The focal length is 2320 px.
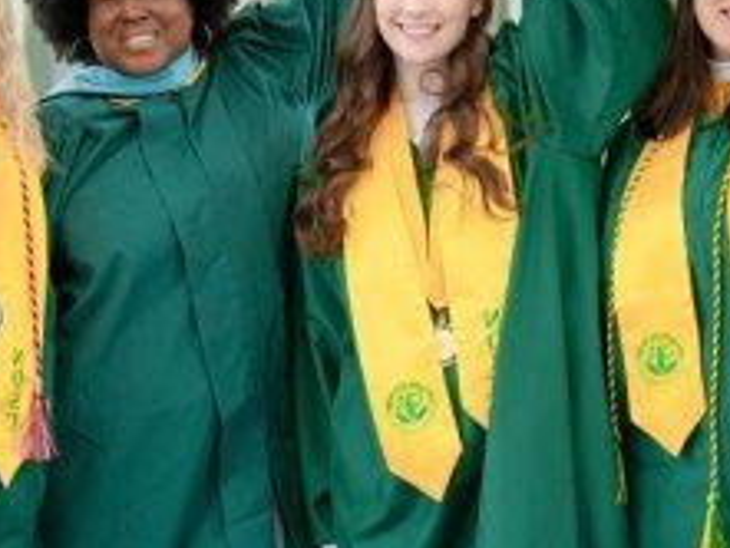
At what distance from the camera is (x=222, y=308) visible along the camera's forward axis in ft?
9.23

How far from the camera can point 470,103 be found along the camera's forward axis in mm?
2772

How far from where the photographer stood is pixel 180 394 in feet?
9.20

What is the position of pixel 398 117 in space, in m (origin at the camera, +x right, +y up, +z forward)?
(0.04, 0.19, 2.81)

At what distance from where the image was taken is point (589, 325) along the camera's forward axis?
269 cm

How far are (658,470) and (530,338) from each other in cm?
21

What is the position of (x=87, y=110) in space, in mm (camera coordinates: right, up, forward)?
(-347, 205, 2892)

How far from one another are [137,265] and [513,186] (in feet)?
1.53

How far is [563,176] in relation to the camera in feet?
8.90

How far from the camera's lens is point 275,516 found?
113 inches

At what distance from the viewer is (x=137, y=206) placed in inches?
111

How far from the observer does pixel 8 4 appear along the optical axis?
283cm

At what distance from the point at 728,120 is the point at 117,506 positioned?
0.87m

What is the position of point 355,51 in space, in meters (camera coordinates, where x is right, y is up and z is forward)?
(-0.01, 0.27, 2.82)

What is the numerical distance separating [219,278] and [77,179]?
22cm

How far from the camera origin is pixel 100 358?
111 inches

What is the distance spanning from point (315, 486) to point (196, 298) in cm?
28

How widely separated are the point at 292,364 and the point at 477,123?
39 cm
